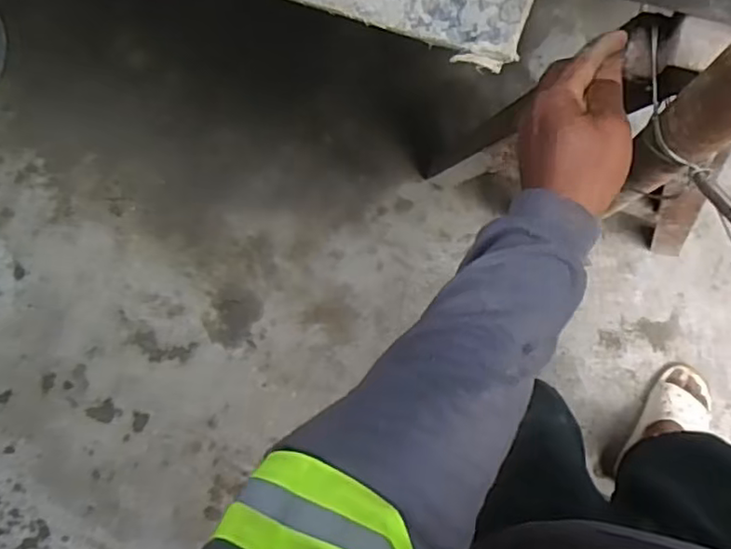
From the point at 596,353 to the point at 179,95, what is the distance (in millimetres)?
1041

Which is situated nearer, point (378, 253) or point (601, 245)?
point (601, 245)

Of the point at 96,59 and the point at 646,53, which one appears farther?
the point at 96,59

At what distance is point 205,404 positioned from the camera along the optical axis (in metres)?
1.40

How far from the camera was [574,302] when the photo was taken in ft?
1.23

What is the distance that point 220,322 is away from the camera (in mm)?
1368

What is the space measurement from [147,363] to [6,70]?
773mm

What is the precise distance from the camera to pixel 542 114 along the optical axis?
0.38 metres

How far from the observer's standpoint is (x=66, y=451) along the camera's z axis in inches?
56.61

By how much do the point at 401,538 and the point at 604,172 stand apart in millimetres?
238

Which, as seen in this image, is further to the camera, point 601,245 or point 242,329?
point 242,329

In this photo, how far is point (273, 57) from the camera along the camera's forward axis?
51.94 inches

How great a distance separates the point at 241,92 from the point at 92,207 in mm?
438

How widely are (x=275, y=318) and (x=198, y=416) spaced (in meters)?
0.28

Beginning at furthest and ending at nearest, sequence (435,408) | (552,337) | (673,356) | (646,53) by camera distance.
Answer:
(673,356)
(646,53)
(552,337)
(435,408)

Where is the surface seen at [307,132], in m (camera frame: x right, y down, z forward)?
(-0.127, -0.316, 1.348)

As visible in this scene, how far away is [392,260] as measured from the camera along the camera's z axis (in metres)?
1.35

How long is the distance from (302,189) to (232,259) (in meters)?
0.22

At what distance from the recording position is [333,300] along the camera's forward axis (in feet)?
4.44

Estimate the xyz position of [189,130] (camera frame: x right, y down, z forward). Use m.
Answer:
(-0.396, -0.329, 1.381)

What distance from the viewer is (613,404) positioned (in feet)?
4.01

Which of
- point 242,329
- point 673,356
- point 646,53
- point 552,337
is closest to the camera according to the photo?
point 552,337

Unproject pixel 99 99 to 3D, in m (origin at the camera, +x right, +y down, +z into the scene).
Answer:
(-0.612, -0.406, 1.404)
